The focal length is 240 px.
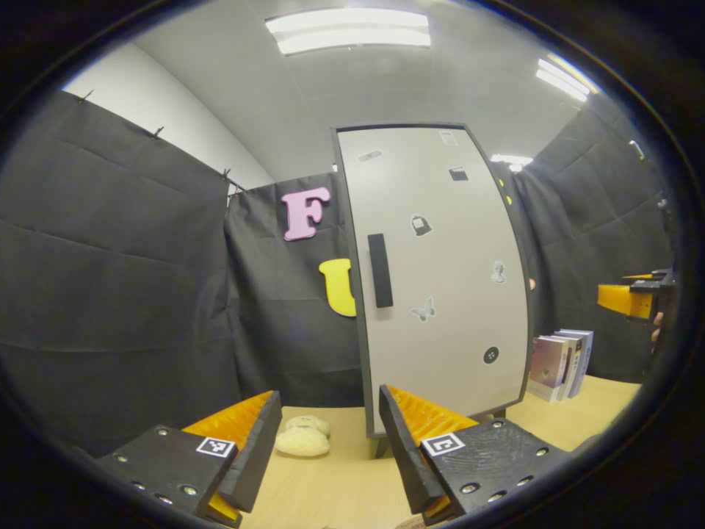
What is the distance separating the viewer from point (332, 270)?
3.818 feet

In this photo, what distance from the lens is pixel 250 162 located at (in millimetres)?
2505

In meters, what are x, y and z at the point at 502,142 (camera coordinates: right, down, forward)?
(1.996, -1.744, 2.175)

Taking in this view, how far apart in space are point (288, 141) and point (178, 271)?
2479 mm

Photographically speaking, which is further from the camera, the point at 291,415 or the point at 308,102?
the point at 308,102

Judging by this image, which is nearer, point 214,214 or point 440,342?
point 440,342

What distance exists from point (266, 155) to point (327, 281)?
8.575 feet

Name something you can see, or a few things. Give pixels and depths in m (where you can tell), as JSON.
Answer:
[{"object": "wooden table", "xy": [331, 485]}, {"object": "cream plush toy", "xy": [305, 442], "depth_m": 0.482}]

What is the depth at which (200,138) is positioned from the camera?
1.516 metres

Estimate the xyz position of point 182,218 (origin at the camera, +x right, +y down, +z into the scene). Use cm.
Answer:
(-85.2, -27.3, 94.5)

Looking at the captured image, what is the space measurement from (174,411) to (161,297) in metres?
0.563

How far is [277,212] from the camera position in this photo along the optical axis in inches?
52.98

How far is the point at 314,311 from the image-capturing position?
1.057 meters

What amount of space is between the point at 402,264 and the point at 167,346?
0.948 metres

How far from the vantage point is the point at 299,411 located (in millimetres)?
832

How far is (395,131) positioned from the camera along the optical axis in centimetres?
52.1

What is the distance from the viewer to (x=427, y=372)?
0.389 metres

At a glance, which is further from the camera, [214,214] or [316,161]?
[316,161]
